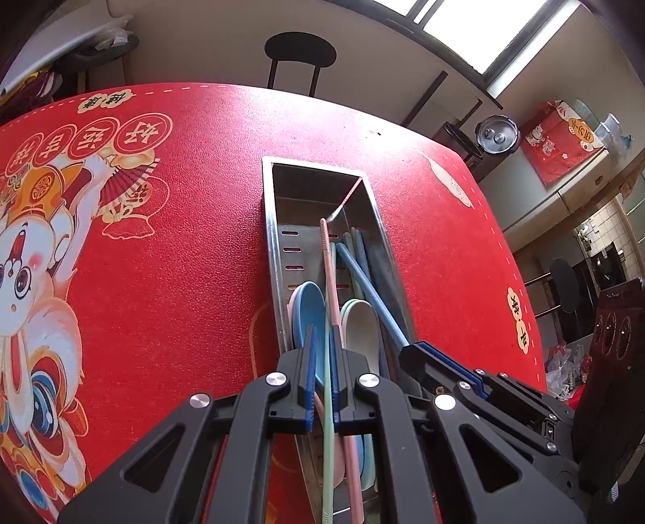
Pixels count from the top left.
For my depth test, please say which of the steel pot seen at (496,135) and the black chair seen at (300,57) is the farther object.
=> The steel pot.
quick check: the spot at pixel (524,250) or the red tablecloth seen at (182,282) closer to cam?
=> The red tablecloth seen at (182,282).
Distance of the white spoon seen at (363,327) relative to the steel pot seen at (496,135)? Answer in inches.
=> 57.6 inches.
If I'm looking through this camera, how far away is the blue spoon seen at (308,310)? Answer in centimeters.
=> 15.8 centimeters.
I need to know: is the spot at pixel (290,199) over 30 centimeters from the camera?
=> Nope.
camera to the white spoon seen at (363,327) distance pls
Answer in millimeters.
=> 170 millimeters.
